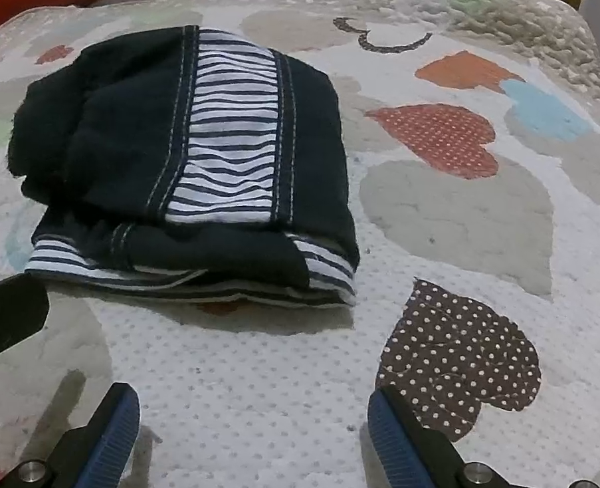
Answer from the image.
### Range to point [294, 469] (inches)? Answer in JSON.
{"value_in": 4.7}

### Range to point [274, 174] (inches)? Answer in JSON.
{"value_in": 6.1}

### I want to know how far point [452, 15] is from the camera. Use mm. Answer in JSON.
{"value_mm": 437}

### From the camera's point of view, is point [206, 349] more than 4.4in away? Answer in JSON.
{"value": true}

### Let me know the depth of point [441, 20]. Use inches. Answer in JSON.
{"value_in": 17.6}

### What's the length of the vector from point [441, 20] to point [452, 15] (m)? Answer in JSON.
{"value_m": 0.017}

